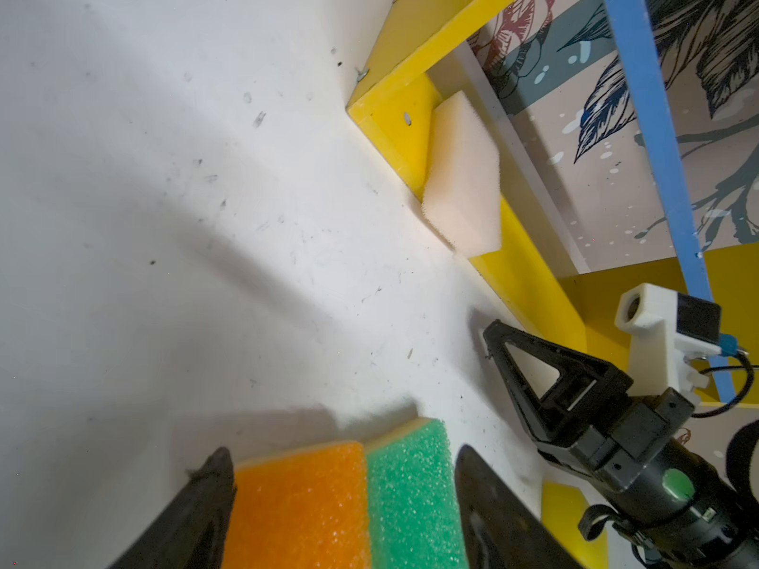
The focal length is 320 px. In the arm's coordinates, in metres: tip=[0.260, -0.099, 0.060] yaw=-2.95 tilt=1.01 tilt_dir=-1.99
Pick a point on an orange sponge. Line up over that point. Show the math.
Orange sponge: at (298, 514)
Going straight down, the gripper lands at: (250, 440)
Error right in the picture ≈ 0.011 m
Error up in the picture ≈ -0.022 m
Picture right, in the arm's axes = (cos(yaw), sin(yaw)) = (cos(-2.95), sin(-2.95)) = (-0.982, -0.190)
Picture up, in the arm's axes = (-sin(yaw), cos(yaw)) = (0.190, -0.982)
Move = error right × picture right + error up × picture up = 0.011 × (-0.982, -0.190) + (-0.022) × (0.190, -0.982) = (-0.015, 0.020) m
Goal = tip + move = (0.260, -0.099) + (-0.015, 0.020) = (0.245, -0.079) m
Length of the move = √((-0.015)² + 0.020²) = 0.025 m
Lined up already (within 0.02 m)? 0.025 ≥ 0.02, so no
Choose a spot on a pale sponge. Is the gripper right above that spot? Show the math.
Pale sponge: at (459, 208)
Going straight down, the gripper lands at: (250, 440)
Error right in the picture ≈ 0.132 m
Error up in the picture ≈ 0.132 m
Picture right, in the arm's axes = (cos(yaw), sin(yaw)) = (cos(-2.95), sin(-2.95)) = (-0.982, -0.190)
Picture up, in the arm's axes = (-sin(yaw), cos(yaw)) = (0.190, -0.982)
Move = error right × picture right + error up × picture up = 0.132 × (-0.982, -0.190) + 0.132 × (0.190, -0.982) = (-0.105, -0.155) m
Goal = tip + move = (0.260, -0.099) + (-0.105, -0.155) = (0.155, -0.254) m
Length of the move = √((-0.105)² + (-0.155)²) = 0.187 m
Lined up (within 0.02 m)? 0.187 ≥ 0.02, so no
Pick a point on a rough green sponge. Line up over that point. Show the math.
Rough green sponge: at (415, 522)
Going straight down, the gripper lands at: (250, 440)
Error right in the picture ≈ 0.086 m
Error up in the picture ≈ -0.043 m
Picture right, in the arm's axes = (cos(yaw), sin(yaw)) = (cos(-2.95), sin(-2.95)) = (-0.982, -0.190)
Picture up, in the arm's axes = (-sin(yaw), cos(yaw)) = (0.190, -0.982)
Move = error right × picture right + error up × picture up = 0.086 × (-0.982, -0.190) + (-0.043) × (0.190, -0.982) = (-0.093, 0.026) m
Goal = tip + move = (0.260, -0.099) + (-0.093, 0.026) = (0.167, -0.073) m
Length of the move = √((-0.093)² + 0.026²) = 0.097 m
Lined up already (within 0.02 m)? 0.097 ≥ 0.02, so no
